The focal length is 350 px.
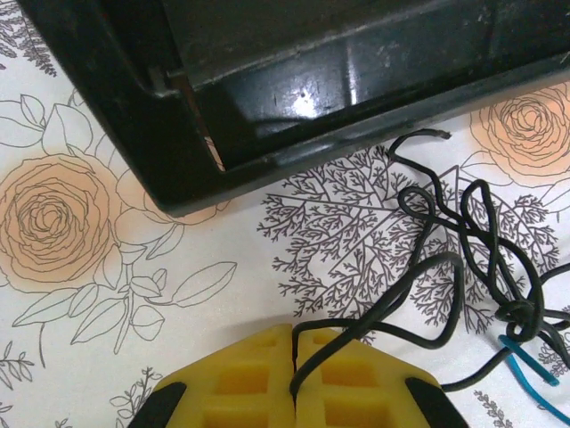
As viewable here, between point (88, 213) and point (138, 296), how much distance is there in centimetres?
2.9

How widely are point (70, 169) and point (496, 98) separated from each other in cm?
11.5

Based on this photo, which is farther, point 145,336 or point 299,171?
point 145,336

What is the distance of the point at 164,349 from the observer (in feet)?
0.31

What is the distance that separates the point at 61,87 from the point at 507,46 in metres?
0.12

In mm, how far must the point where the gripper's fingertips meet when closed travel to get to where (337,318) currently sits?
13

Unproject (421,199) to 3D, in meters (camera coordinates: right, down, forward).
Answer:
(0.039, -0.005, 0.102)

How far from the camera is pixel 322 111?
67 millimetres

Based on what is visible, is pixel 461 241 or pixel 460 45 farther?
pixel 461 241

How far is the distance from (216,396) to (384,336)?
5.3cm

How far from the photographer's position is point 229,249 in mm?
100

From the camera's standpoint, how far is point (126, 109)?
56 mm

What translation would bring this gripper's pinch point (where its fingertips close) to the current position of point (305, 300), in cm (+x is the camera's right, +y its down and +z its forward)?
(0.3, -1.0, 0.4)

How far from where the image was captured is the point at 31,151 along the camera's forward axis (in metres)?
0.10

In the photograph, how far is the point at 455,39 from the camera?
65 mm

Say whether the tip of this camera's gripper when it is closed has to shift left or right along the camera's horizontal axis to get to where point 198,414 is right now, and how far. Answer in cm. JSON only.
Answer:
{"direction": "left", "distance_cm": 1.7}

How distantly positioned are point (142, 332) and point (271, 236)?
45mm

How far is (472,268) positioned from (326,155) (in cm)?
5.9

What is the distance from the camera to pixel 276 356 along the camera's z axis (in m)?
0.07

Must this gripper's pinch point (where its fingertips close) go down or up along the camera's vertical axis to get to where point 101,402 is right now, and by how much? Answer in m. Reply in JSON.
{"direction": "down", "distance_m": 0.017}

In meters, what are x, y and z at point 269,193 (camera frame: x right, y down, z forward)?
(-0.005, -0.006, 0.102)

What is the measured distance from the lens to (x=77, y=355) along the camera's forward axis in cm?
9.5

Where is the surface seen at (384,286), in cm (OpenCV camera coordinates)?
(2.7, 2.0, 9.8)

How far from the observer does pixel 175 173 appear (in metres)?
0.07
